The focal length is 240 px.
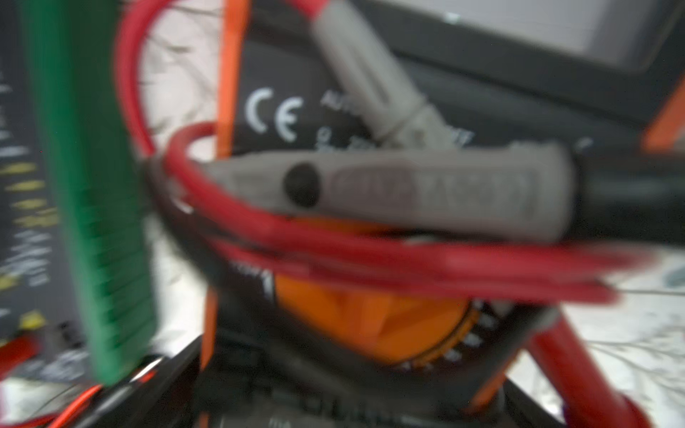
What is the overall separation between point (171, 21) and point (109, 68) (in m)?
0.026

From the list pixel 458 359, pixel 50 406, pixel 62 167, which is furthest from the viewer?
pixel 50 406

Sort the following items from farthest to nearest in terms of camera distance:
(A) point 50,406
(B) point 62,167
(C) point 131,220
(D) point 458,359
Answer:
(A) point 50,406, (C) point 131,220, (B) point 62,167, (D) point 458,359

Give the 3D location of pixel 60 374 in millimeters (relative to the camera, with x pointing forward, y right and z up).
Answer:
(91, -103, -58)

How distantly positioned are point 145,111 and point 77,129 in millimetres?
22

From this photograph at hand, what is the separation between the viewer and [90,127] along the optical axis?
0.260ft

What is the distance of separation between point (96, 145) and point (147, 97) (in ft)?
0.080

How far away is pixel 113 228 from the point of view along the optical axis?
0.088 meters

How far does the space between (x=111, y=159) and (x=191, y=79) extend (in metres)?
0.039

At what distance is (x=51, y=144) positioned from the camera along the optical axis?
0.237 ft

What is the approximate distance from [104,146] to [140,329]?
2.71 inches

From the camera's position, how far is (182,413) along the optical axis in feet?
0.226

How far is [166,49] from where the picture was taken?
0.290 feet

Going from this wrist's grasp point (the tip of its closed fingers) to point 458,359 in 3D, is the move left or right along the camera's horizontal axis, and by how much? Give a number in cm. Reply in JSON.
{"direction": "right", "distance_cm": 2.5}

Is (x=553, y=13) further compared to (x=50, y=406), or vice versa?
(x=50, y=406)

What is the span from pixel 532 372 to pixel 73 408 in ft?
0.634

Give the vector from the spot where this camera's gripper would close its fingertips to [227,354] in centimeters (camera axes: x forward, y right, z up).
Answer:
(-3.7, -2.6, 1.8)

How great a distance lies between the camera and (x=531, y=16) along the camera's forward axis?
0.077 metres

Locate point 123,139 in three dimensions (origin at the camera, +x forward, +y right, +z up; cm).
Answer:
(9.0, -7.8, 2.5)

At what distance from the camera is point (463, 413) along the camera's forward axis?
5.2 cm

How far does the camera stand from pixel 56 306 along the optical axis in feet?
0.278

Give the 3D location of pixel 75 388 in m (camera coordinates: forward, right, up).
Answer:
(0.117, -0.125, -0.081)

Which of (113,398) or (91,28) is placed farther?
(113,398)

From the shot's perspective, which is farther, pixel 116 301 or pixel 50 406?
pixel 50 406

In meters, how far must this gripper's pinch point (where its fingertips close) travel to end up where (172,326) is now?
0.075

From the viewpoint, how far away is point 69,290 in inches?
3.28

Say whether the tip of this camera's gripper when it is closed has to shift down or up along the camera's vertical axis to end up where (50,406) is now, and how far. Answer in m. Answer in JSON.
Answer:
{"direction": "down", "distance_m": 0.041}
